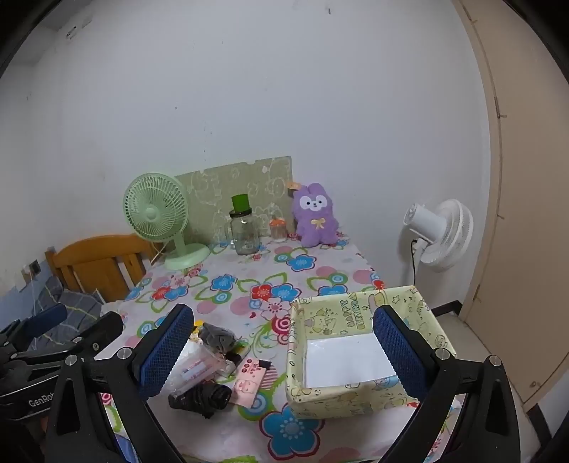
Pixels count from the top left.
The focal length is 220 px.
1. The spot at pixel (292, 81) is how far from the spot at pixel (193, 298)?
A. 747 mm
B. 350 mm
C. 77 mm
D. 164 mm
A.
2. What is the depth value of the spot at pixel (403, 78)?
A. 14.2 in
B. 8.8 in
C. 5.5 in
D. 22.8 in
D.
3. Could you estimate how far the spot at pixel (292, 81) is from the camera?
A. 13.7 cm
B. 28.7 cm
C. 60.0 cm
C.
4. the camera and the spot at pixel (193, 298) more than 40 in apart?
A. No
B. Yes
A.
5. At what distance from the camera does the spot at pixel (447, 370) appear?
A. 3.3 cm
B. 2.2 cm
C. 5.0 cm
C.
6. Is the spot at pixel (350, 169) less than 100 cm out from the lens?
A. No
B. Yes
B.
